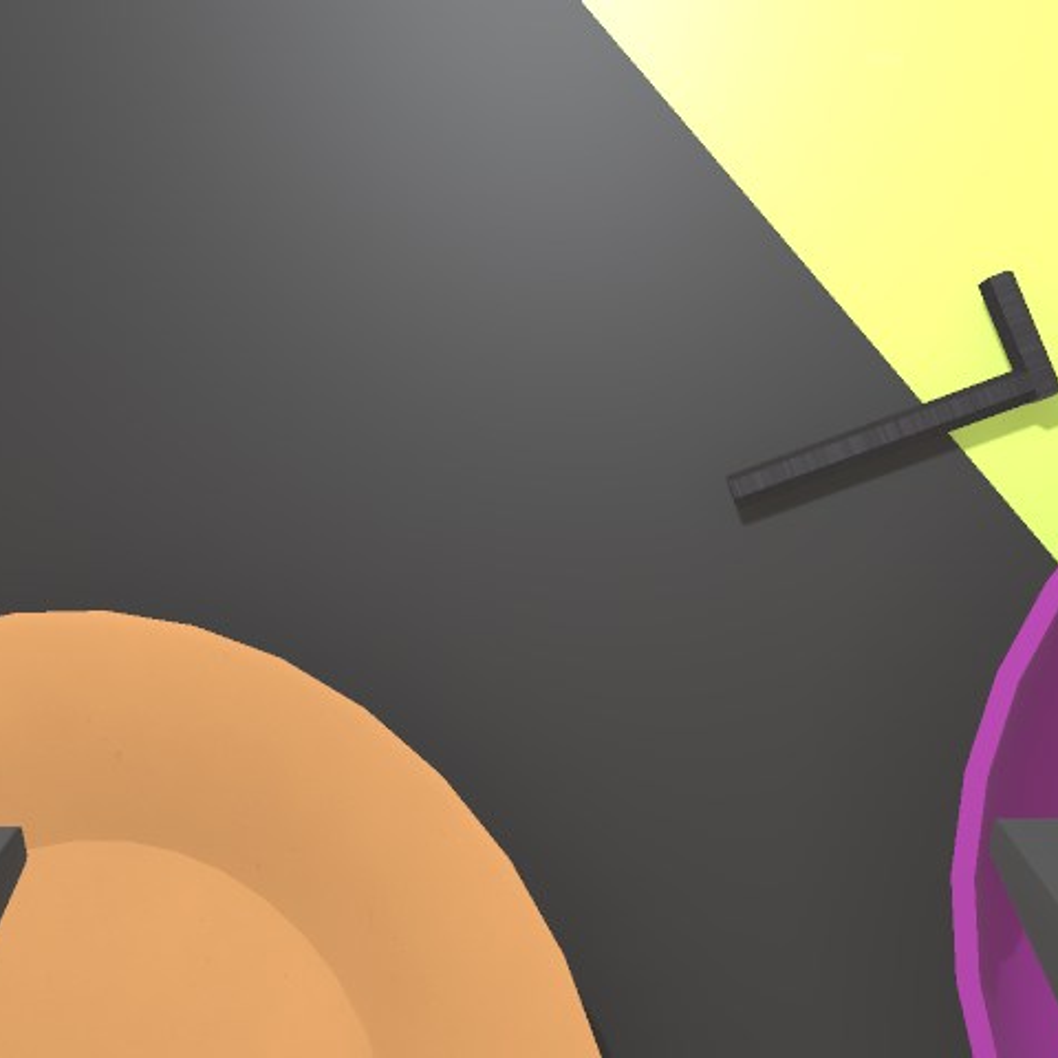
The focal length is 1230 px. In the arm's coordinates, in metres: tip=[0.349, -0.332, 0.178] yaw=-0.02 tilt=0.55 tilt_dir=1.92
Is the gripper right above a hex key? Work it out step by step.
Hex key: at (924, 417)
Where the gripper would land: (653, 732)
Error right in the picture: about 0.049 m
Error up in the picture: about 0.055 m
Picture right, in the arm's axes = (cos(yaw), sin(yaw)) = (cos(-0.02), sin(-0.02)) = (1.000, -0.020)
Picture up, in the arm's axes = (-sin(yaw), cos(yaw)) = (0.020, 1.000)
Move = error right * picture right + error up * picture up = 0.049 * (1.000, -0.020) + 0.055 * (0.020, 1.000) = (0.050, 0.054) m
Target = tip + move = (0.349, -0.332) + (0.050, 0.054) = (0.399, -0.278) m
Distance to move = sqrt(0.050^2 + 0.054^2) = 0.074 m
Lined up (within 0.02 m)? 0.074 >= 0.02, so no
